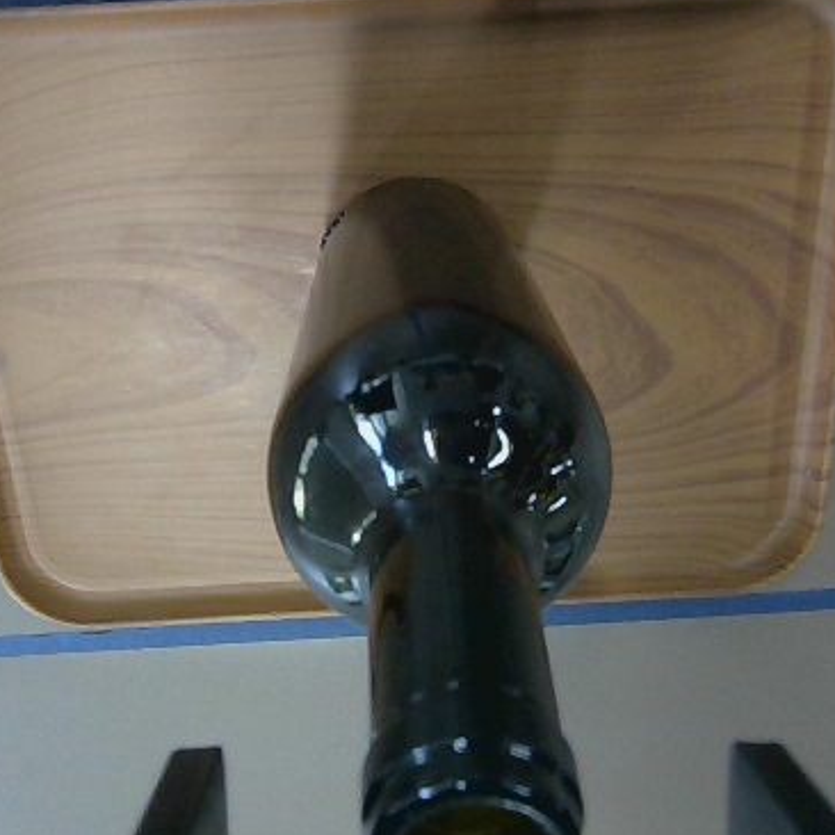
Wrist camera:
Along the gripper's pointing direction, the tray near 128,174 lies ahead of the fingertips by 8.0 in.
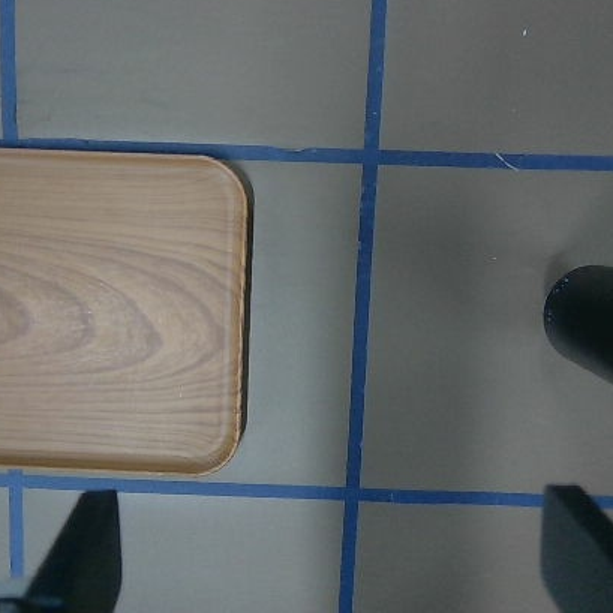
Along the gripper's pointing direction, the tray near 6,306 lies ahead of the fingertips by 12.9 in.
